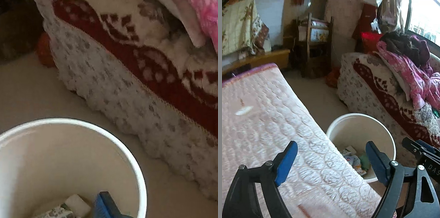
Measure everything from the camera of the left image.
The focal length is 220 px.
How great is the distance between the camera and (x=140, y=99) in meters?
0.592

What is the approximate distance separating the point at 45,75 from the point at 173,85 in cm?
83.0

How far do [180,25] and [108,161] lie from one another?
0.383 meters

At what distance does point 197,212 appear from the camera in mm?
589

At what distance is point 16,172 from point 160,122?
0.376 m

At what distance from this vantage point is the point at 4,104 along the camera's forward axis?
978mm

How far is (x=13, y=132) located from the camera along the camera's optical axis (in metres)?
0.331

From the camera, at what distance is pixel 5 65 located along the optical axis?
124.8 centimetres

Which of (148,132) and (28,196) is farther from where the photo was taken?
(148,132)

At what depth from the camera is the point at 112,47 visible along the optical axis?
1.788ft

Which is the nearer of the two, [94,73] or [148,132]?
[148,132]

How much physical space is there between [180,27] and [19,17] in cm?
107.1

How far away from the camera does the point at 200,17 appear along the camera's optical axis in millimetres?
396

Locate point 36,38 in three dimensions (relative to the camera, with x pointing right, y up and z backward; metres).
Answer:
(-0.446, 0.469, -1.345)

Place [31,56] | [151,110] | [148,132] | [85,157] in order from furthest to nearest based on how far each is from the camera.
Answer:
[31,56], [148,132], [151,110], [85,157]

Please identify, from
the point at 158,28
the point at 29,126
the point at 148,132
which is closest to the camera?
the point at 29,126

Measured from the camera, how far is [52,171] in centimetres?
41.0

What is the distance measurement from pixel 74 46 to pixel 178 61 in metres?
0.390

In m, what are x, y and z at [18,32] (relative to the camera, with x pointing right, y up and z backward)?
(-0.529, 0.494, -1.246)

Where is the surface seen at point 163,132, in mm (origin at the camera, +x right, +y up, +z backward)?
(149, -60, -592)

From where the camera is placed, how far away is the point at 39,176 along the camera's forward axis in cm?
40.6

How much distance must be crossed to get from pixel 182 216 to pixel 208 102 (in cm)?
36.7
